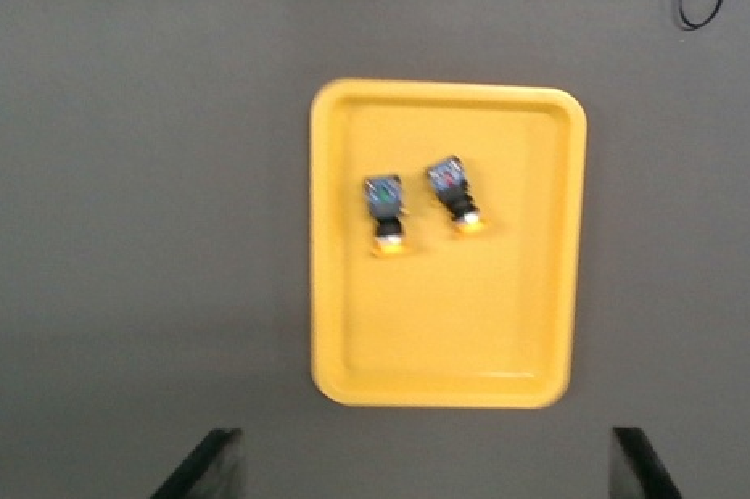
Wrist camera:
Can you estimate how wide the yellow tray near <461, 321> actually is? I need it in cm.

Somewhere near 27cm.

